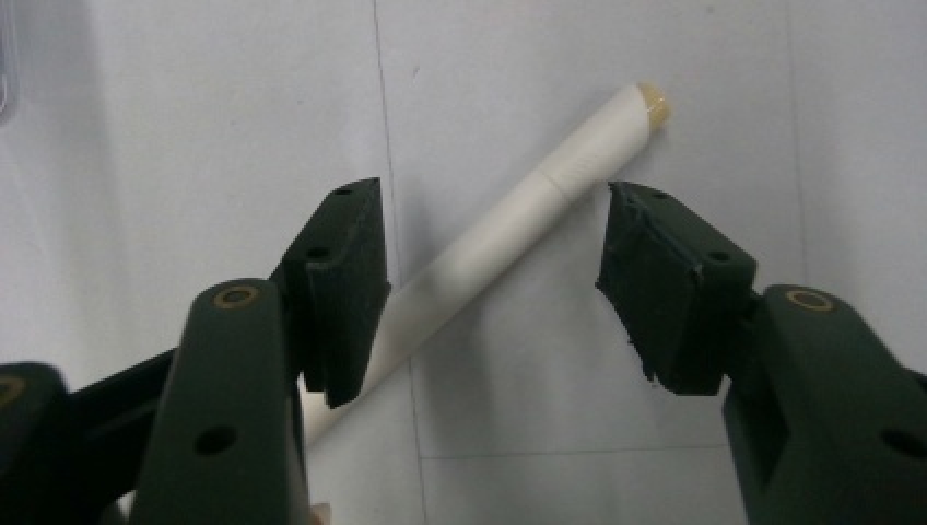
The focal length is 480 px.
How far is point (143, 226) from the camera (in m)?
0.12
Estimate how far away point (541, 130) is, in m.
0.11
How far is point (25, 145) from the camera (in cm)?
12.4
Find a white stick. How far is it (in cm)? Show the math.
Location: (597, 149)
Opposite edges: (485, 217), (519, 254)
Span in the image = sqrt((519 - 485)**2 + (254 - 217)**2) = 50 px
Actual span ~ 1.1 cm
Distance from the camera = focal length * actual span / span in the image = 480 * 1.1 / 50 = 10.6 cm
